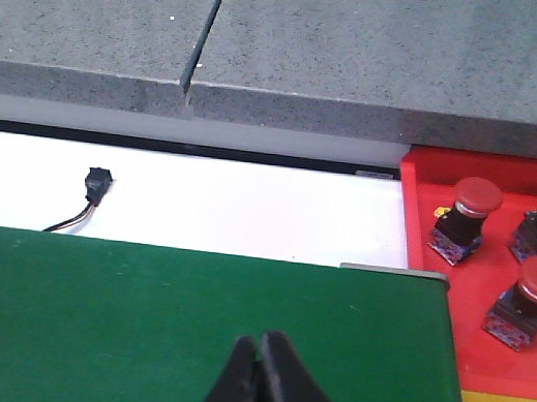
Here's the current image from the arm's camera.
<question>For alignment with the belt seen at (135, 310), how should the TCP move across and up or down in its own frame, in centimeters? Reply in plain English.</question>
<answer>The in-plane displacement from the gripper axis to the belt seen at (135, 310) amounts to 8.5 cm to the left and 9.5 cm down.</answer>
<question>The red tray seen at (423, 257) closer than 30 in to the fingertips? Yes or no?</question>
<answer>yes</answer>
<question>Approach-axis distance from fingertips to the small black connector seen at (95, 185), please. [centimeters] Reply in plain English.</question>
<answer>The gripper's remaining advance to be level with the small black connector seen at (95, 185) is 37.4 cm.</answer>
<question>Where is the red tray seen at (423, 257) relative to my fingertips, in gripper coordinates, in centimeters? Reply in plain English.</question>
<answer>The fingertips will meet the red tray seen at (423, 257) after a gripper-frame move of 14.5 cm to the right, 10.8 cm down and 32.5 cm forward.</answer>
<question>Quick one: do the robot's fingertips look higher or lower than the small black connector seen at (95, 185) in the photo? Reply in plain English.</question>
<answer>The robot's fingertips are lower in the photo.</answer>
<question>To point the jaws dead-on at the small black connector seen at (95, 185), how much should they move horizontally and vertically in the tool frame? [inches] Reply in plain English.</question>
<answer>Aligning the claw with the small black connector seen at (95, 185) in the gripper's own frame takes 6.2 in to the left and 2.1 in down.</answer>
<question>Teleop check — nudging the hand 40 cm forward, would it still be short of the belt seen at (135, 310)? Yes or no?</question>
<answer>no</answer>
